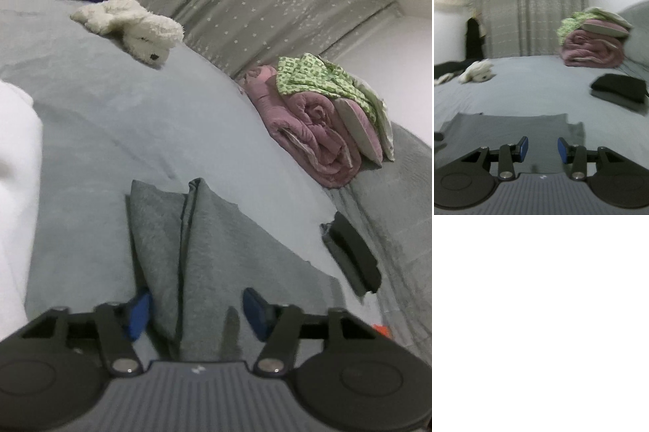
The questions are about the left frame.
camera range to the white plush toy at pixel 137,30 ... 38.6 centimetres
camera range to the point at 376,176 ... 99.8 centimetres
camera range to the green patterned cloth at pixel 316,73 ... 99.1 centimetres
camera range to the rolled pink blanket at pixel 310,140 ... 94.8 centimetres
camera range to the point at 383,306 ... 64.4 centimetres
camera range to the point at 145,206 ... 17.3 centimetres
